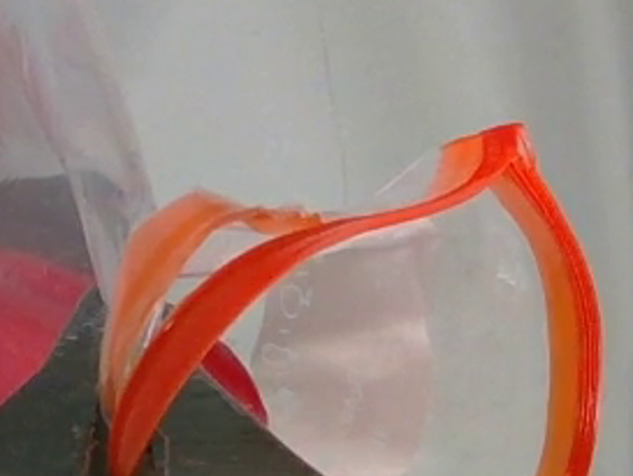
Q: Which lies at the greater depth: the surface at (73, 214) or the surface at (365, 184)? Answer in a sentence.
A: Comparing the surface at (73, 214) with the surface at (365, 184), the object at greater depth is the surface at (365, 184).
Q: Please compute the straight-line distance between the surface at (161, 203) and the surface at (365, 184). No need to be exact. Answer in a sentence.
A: Going straight from the surface at (161, 203) to the surface at (365, 184) covers 98mm.
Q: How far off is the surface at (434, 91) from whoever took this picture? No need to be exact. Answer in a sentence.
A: Looking through the camera, the surface at (434, 91) is about 459mm away.
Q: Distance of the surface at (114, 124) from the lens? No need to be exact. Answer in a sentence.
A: The camera sees the surface at (114, 124) at a depth of 368mm.
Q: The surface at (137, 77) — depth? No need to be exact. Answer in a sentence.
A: Measured from the camera, the surface at (137, 77) is 374mm away.
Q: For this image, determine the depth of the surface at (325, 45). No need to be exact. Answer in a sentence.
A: The distance between the lens and the surface at (325, 45) is 425mm.
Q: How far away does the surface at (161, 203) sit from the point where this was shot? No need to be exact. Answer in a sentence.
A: In camera coordinates, the surface at (161, 203) has a depth of 380mm.
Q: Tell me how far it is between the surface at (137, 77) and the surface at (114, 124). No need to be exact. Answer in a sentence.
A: From the surface at (137, 77) to the surface at (114, 124) it is 21mm.
